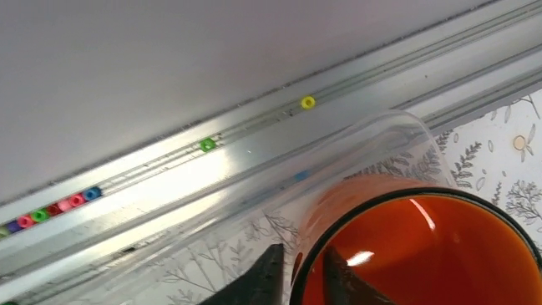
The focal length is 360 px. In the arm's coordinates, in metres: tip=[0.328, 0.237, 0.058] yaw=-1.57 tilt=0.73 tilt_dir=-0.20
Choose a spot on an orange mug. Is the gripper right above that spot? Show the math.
Orange mug: pixel (431, 244)
Spot straight below the gripper: (286, 224)
Error right in the image ≈ 0.066 m
Error up in the image ≈ -0.004 m
Image right, in the arm's axes = (cos(yaw), sin(yaw)) = (cos(-1.57), sin(-1.57)) = (0.001, -1.000)
Image up, in the arm's axes = (-sin(yaw), cos(yaw)) = (1.000, 0.001)
Move = error right × image right + error up × image up = 0.066 × (0.001, -1.000) + (-0.004) × (1.000, 0.001) = (-0.004, -0.066) m
New position = tip + move = (0.328, 0.237) + (-0.004, -0.066) = (0.324, 0.171) m
Distance to move = √((-0.004)² + (-0.066)²) = 0.066 m
Lined up (within 0.02 m)? 0.066 ≥ 0.02, so no
